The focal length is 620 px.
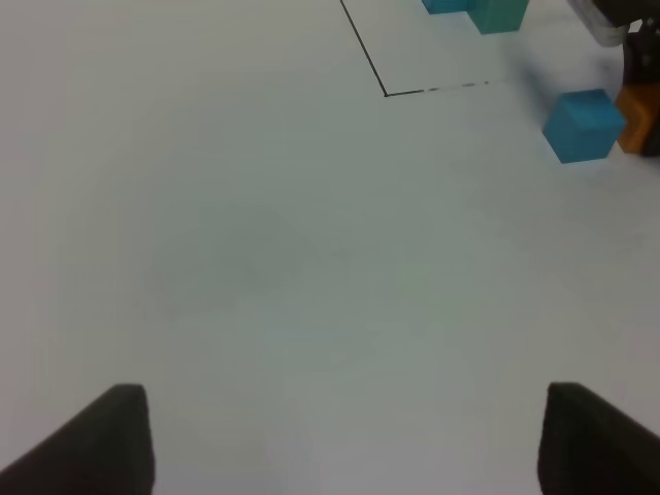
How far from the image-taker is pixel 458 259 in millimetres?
427

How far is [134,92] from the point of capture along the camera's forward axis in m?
0.508

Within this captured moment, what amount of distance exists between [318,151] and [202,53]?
0.503 ft

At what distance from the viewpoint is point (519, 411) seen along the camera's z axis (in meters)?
0.361

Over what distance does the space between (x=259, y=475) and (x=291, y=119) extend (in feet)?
0.929

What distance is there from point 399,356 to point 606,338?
5.25 inches

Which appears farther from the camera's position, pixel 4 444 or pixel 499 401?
pixel 499 401

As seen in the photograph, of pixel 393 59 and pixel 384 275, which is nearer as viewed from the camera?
pixel 384 275

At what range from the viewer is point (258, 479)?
32.7 cm

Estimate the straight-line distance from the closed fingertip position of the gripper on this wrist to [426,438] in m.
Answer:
0.240

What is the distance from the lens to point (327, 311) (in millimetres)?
393

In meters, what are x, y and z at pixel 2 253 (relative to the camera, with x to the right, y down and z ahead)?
(-0.211, 0.001, 0.400)

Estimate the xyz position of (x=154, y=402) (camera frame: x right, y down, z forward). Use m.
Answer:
(-0.100, 0.083, 0.347)

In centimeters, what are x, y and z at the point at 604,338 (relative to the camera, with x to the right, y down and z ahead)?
(16.9, 5.5, 39.6)

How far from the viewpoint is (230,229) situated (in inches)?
16.82

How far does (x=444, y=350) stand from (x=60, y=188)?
0.283 m

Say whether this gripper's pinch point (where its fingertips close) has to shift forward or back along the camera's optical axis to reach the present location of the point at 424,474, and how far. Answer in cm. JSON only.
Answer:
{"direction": "forward", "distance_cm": 21.1}

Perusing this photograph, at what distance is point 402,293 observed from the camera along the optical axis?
40.6 cm

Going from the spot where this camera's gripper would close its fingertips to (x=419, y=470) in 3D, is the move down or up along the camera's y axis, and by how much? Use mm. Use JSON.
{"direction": "down", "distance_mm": 87}

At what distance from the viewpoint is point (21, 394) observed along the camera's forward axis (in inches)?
13.51

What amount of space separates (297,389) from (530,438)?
0.133m

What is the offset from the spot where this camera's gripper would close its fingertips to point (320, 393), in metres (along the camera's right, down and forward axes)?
(-0.012, 0.051, 0.235)

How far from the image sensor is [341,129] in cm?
50.0

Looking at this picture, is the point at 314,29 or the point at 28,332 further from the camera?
the point at 314,29

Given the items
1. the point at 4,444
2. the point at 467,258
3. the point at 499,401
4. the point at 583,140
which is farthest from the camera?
the point at 583,140

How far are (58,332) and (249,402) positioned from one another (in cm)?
12.1

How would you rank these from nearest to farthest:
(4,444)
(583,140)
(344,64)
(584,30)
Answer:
(4,444)
(583,140)
(344,64)
(584,30)
